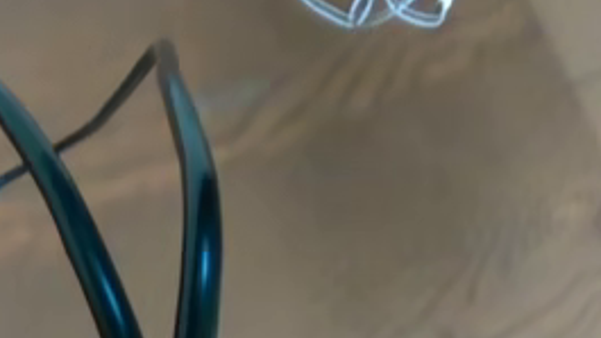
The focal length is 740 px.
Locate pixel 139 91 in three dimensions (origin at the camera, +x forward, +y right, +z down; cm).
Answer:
(46.3, -10.3, -4.9)

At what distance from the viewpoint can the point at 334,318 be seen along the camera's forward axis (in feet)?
1.691

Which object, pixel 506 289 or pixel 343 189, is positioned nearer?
pixel 343 189

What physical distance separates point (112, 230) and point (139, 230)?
0.019 m

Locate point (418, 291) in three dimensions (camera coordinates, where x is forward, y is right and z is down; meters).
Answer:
(0.588, 0.088, 0.095)

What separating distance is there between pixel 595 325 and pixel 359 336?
335 mm

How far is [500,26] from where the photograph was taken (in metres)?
0.833

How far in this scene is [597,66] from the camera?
881mm

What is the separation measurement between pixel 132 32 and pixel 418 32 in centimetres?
32.4

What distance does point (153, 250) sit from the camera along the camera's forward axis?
0.429m

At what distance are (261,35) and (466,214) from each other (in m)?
0.245

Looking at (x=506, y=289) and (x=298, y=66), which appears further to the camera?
(x=506, y=289)

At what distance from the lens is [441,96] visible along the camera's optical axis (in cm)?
70.6

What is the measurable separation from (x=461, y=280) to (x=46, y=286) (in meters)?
0.372

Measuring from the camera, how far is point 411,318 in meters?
0.573

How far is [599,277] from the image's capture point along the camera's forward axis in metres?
0.794

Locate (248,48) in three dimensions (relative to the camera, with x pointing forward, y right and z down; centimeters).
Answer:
(54.8, -4.0, -8.7)

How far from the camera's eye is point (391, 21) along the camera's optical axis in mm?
691

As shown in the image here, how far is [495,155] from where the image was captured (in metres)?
0.737

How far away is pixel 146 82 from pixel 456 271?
1.019 ft
